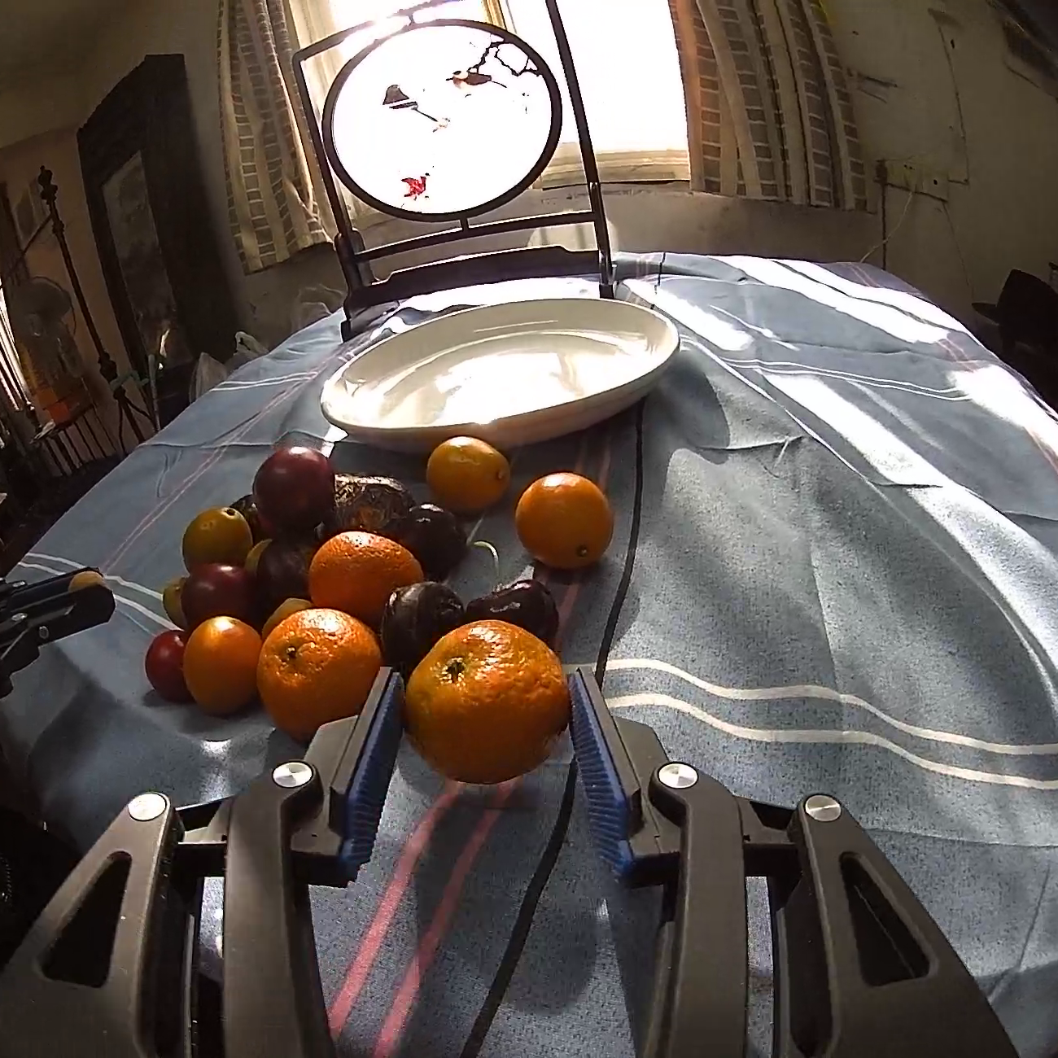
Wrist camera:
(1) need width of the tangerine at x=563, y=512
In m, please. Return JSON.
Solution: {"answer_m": 0.038}
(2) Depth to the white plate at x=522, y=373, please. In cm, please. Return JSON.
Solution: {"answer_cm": 36.0}
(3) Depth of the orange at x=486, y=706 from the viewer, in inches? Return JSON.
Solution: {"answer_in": 4.1}
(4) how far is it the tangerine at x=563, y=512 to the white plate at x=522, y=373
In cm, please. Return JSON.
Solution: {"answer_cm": 21.4}
